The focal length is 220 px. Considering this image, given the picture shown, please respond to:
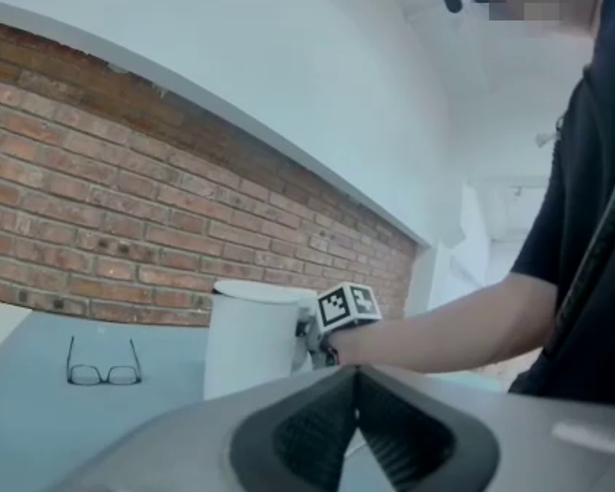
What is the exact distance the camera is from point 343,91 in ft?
2.850

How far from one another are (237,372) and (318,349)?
0.132 meters

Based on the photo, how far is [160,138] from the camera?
58.8 centimetres

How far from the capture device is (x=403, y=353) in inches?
9.94

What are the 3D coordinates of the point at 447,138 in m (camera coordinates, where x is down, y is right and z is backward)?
(-1.081, 1.324, -1.776)

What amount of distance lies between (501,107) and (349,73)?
1.729 metres

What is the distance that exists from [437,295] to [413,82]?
69.02 inches

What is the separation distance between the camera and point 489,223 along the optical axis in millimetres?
3754

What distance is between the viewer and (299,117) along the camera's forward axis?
73.9 centimetres

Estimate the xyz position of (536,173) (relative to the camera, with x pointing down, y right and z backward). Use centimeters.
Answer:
(-60.6, 174.6, -113.4)

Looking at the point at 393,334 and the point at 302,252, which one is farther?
the point at 302,252

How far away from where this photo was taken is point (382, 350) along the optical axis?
0.888ft

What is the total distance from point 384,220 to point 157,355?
136.3 centimetres

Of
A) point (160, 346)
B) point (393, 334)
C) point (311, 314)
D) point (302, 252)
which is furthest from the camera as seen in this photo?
point (302, 252)

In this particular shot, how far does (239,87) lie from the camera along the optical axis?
0.591 meters

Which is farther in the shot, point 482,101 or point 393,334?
point 482,101

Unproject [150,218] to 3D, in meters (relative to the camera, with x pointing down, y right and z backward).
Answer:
(-0.081, -0.461, -0.593)

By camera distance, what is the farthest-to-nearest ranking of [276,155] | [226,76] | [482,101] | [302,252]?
[482,101], [302,252], [276,155], [226,76]

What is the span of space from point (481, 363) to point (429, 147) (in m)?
1.748

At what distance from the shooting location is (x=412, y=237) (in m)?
1.573

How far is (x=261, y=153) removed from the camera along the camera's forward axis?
0.813m

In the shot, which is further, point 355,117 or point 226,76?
point 355,117

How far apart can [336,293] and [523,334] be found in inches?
10.64
